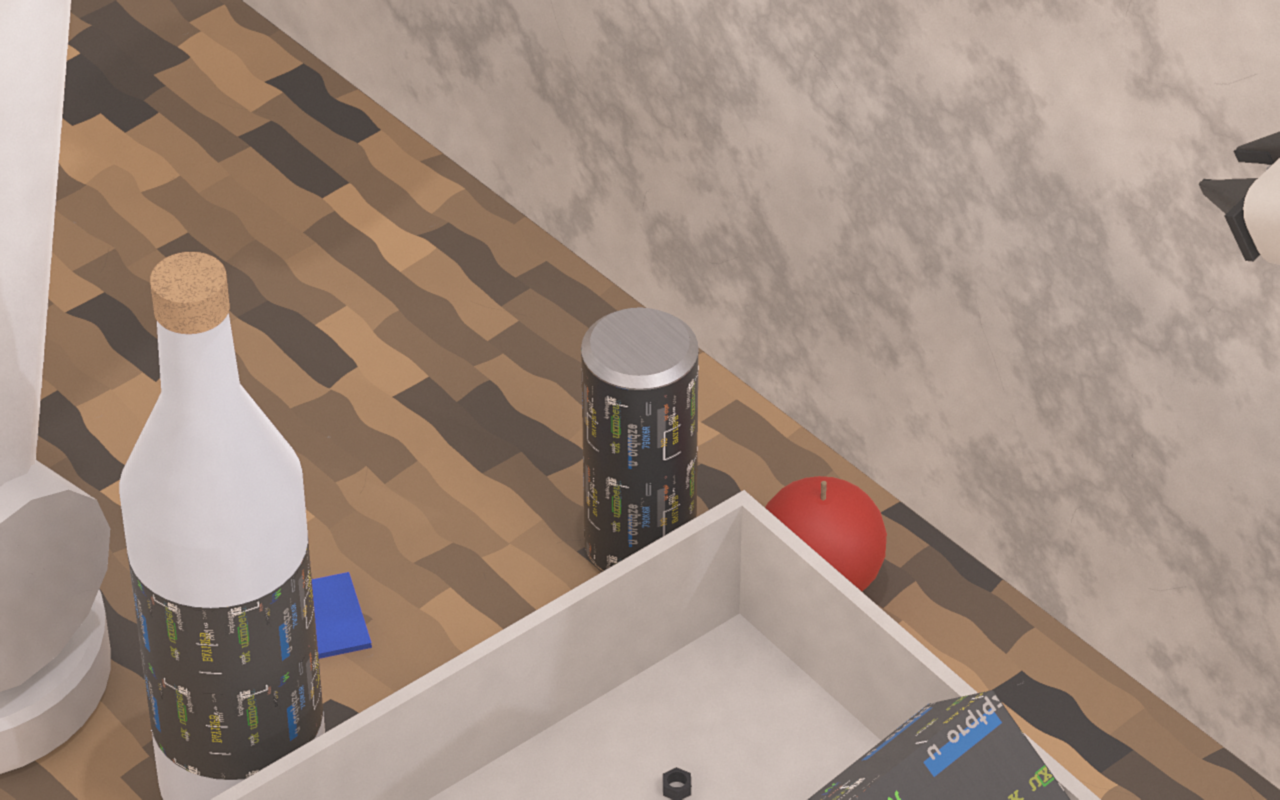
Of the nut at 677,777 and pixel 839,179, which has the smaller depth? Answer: the nut at 677,777
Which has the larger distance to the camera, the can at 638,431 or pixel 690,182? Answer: pixel 690,182
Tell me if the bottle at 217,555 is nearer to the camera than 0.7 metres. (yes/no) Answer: no
